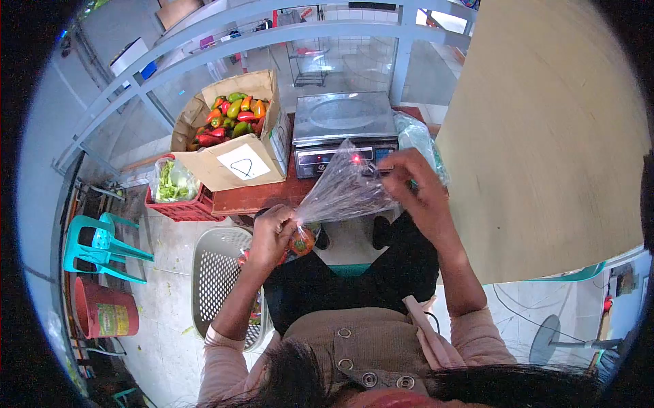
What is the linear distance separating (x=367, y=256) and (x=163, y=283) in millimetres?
1329

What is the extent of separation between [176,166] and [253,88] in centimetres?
52.7

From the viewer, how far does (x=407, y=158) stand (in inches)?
9.52

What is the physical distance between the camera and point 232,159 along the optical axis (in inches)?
20.68

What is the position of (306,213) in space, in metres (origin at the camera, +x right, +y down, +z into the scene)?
(-0.056, 0.026, 0.391)

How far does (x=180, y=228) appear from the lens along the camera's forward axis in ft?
3.659

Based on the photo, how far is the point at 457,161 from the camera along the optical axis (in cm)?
57.4

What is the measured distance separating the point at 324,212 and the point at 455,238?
0.243 m

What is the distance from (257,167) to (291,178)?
0.148 metres

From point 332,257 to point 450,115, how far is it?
81.9 centimetres

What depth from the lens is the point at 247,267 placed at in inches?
12.57

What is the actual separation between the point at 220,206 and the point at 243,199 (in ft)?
0.322

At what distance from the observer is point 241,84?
637 millimetres

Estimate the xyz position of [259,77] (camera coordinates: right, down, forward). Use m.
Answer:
(-0.274, -0.442, 0.621)

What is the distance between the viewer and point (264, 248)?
1.055ft

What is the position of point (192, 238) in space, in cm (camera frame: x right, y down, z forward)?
(-92.0, 24.9, 110.0)

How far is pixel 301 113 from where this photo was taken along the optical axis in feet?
2.236

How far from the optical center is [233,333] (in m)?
0.283
